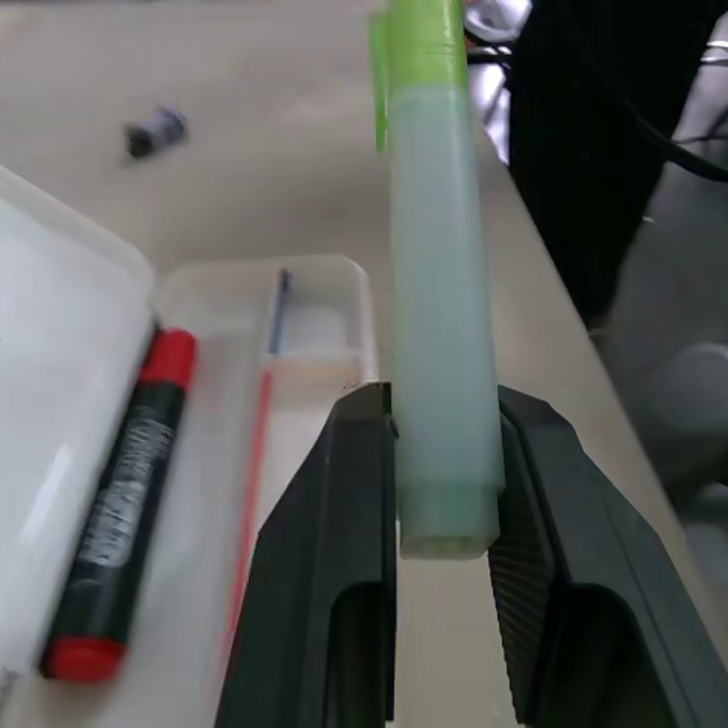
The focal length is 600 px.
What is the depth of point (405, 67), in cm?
10.5
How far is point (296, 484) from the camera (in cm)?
6.9
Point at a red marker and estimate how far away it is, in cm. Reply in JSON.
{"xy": [93, 622], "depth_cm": 14.9}
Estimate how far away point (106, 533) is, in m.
0.165
